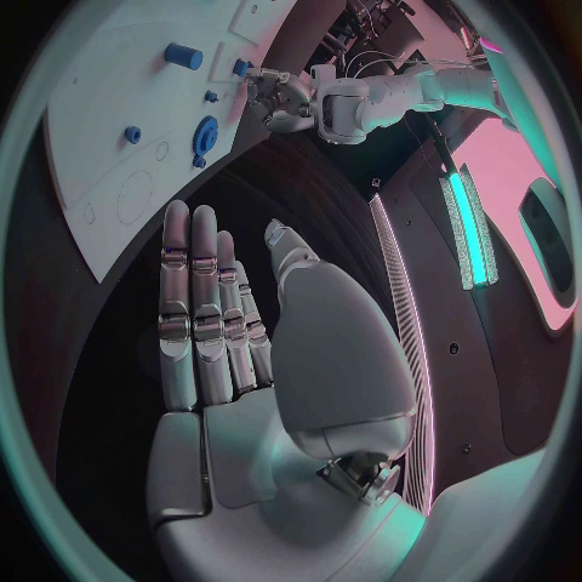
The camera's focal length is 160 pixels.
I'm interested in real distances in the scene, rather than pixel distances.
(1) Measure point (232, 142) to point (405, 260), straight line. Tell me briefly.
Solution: The distance from point (232, 142) to point (405, 260) is 227 cm.
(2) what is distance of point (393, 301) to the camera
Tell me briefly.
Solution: Along the camera's viewing axis, point (393, 301) is 179 cm out.
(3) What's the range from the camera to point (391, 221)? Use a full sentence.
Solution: From the viewpoint of this photo, point (391, 221) is 222 cm away.
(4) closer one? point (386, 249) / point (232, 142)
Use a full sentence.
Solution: Measured from the camera, the closer of point (386, 249) and point (232, 142) is point (232, 142).
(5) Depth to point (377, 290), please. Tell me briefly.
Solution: The camera sees point (377, 290) at a depth of 150 cm.
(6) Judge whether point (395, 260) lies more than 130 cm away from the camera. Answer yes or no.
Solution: yes
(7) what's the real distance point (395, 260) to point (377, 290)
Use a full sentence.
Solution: In the real scene, point (395, 260) and point (377, 290) are separated by 86 cm, point to point.
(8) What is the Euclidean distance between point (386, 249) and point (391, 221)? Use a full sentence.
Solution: The segment joining point (386, 249) and point (391, 221) has a length of 42 cm.
